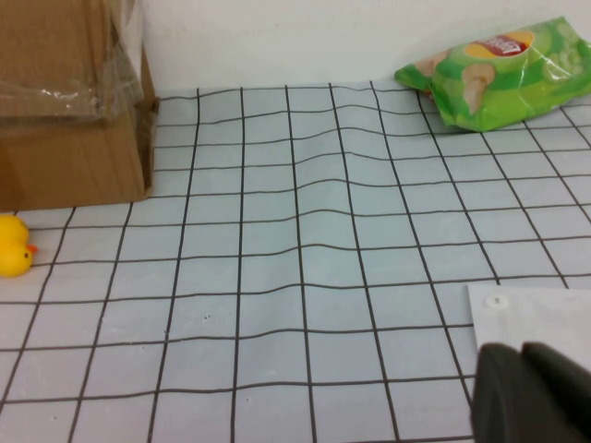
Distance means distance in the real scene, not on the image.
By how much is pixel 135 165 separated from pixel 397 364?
10.81 inches

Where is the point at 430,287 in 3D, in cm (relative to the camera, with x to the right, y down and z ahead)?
(10.8, 4.2, 44.3)

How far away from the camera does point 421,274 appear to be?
17.83 inches

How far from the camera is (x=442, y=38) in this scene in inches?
25.29

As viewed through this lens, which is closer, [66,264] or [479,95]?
[66,264]

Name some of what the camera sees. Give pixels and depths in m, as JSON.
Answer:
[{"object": "green chip bag", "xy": [498, 75], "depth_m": 0.563}, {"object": "white sheet", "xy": [535, 315], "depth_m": 0.422}]

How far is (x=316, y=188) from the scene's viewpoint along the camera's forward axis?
53.2 centimetres

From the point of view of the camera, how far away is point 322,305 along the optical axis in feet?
1.407

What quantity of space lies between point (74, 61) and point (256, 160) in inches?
8.33

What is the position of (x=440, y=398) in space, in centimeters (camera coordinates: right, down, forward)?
(9.7, 10.9, 37.4)

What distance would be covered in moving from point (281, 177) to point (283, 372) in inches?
8.62

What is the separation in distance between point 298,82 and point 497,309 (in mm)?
368

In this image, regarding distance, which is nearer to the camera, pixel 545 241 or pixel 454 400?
pixel 454 400

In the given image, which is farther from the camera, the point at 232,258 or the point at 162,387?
the point at 232,258

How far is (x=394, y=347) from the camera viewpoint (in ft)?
1.318

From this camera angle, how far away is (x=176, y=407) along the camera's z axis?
1.211ft

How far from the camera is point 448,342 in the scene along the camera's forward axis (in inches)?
15.95

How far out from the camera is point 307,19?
613 mm
